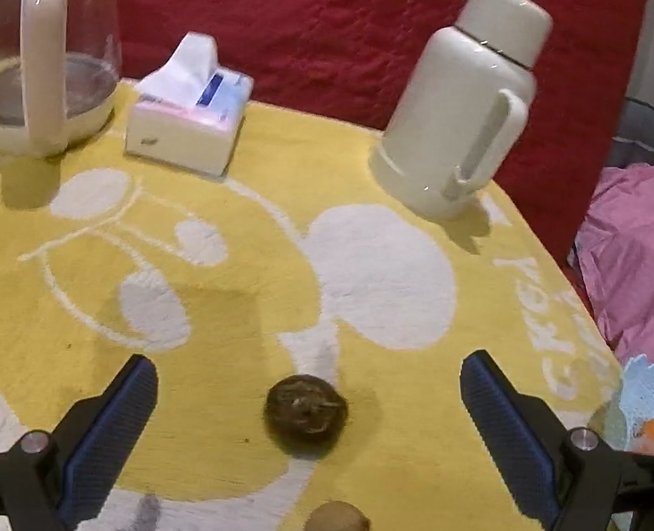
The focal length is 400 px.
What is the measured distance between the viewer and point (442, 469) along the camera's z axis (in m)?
0.214

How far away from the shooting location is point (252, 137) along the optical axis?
0.393 metres

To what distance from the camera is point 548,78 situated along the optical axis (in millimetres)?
871

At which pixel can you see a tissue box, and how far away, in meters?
[189,107], 0.300 meters

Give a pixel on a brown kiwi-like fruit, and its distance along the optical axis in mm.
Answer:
(337, 528), 153 mm

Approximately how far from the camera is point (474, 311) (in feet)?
1.061

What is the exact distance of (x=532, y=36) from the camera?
29.8cm

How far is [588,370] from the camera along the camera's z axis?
325 millimetres

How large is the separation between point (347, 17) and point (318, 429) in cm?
80.4

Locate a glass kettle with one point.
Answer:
[44, 35]

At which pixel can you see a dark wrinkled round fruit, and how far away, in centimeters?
(305, 419), 19.1 centimeters

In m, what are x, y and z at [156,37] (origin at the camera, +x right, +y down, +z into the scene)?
(-0.341, -0.457, 0.664)

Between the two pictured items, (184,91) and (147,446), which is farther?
(184,91)

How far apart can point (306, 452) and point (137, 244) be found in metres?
0.165

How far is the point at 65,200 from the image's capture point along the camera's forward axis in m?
0.246

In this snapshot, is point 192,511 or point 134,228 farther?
point 134,228

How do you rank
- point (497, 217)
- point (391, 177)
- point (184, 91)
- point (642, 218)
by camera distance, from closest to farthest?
point (184, 91) < point (391, 177) < point (497, 217) < point (642, 218)

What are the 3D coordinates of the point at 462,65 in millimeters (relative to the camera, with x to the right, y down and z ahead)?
(124, -178, 318)

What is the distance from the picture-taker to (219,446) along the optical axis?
183 millimetres

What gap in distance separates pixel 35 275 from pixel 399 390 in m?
0.239

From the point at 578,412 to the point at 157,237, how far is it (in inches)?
14.26
